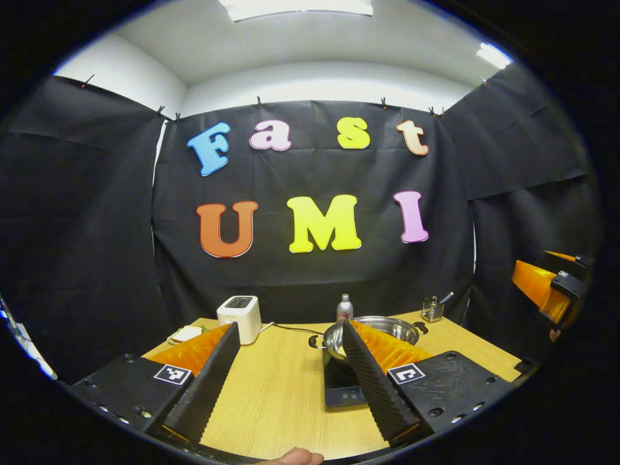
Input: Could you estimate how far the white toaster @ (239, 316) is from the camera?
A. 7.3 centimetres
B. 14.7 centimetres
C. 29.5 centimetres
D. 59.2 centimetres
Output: D.
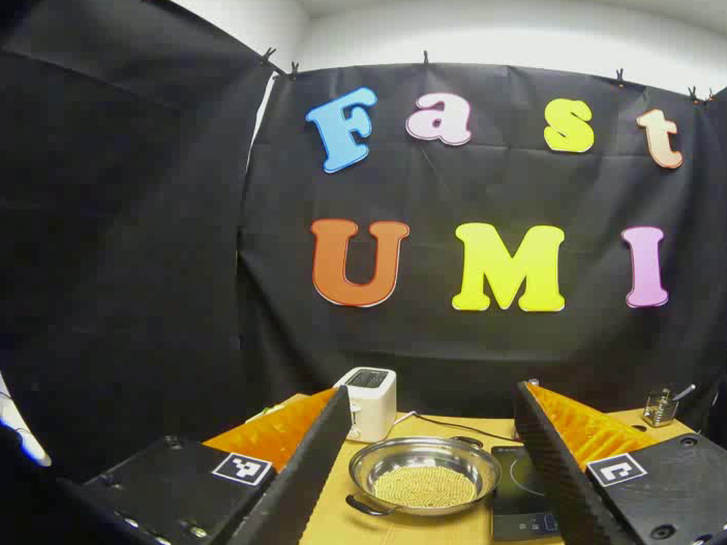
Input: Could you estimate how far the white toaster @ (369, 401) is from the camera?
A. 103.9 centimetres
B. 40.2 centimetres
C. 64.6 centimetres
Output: C.
